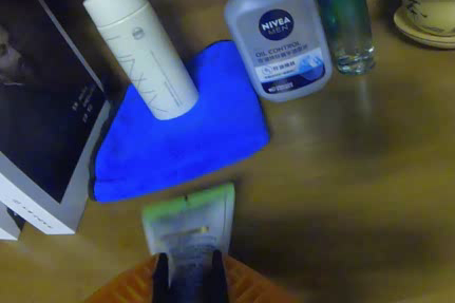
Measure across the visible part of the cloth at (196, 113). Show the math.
True size ≈ 13.0 cm
Edges: (96, 156), (254, 90)
Size in the image = √((254 - 96)² + (156 - 90)²) = 171 px
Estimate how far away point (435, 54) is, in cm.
22.2
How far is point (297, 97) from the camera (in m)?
0.25
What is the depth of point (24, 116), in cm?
22.3
